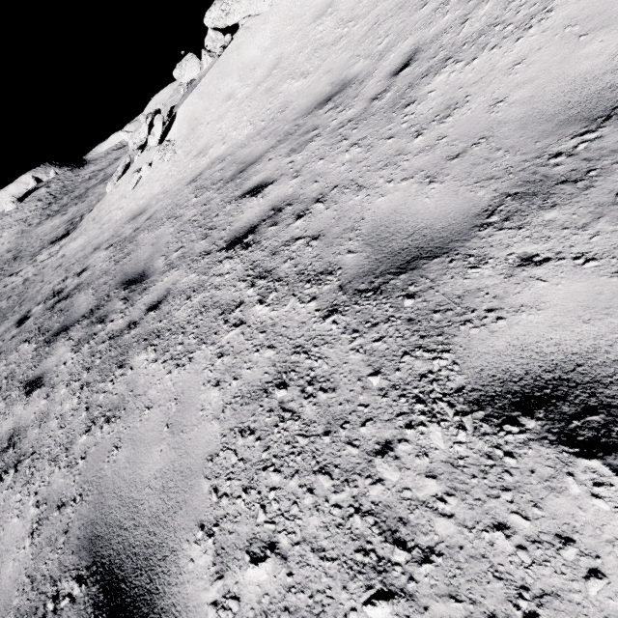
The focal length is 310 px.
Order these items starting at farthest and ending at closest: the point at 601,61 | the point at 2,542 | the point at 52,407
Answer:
the point at 52,407
the point at 2,542
the point at 601,61

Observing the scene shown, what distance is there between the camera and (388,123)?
131 inches

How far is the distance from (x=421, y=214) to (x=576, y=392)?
145 centimetres

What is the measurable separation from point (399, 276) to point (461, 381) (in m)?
0.80

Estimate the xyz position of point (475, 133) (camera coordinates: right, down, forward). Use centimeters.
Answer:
(131, -138, 243)

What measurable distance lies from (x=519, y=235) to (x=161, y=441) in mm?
2707

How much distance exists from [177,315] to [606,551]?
343 centimetres

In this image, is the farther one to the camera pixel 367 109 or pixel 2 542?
pixel 367 109

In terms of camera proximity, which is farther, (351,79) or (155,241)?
(155,241)

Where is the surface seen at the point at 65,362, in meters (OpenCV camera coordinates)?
(-3.36, 0.74, 4.25)

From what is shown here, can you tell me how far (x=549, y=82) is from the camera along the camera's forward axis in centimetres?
221

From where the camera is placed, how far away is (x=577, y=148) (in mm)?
1833

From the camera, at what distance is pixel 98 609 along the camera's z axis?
1.74 metres

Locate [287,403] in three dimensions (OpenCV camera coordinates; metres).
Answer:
(-0.13, 0.57, 1.88)

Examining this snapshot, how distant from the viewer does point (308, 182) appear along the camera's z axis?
3545 mm

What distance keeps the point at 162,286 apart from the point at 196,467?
2771 mm

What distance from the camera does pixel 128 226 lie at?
25.6 ft

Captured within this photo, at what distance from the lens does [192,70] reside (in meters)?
8.67

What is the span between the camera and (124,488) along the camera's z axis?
7.24ft

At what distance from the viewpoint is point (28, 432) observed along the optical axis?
11.6 feet

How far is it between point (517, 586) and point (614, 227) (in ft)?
5.13

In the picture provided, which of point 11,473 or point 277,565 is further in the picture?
point 11,473

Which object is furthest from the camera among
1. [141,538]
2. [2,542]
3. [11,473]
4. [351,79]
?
[351,79]
